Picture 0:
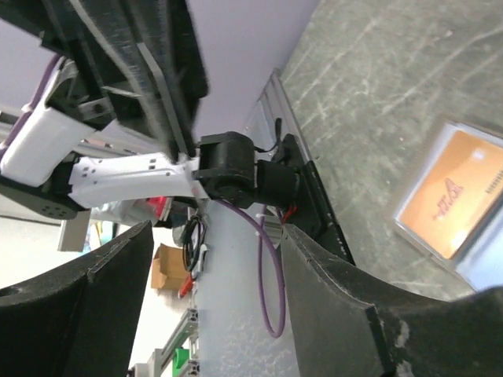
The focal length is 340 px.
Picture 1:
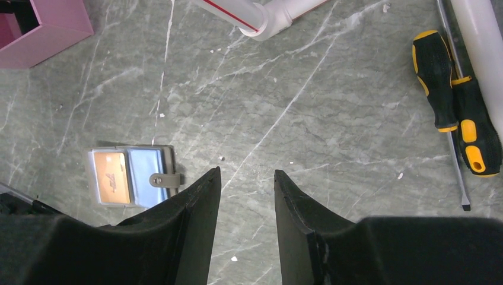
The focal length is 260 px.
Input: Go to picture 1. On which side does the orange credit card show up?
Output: left
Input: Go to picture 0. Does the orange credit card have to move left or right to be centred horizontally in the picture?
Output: left
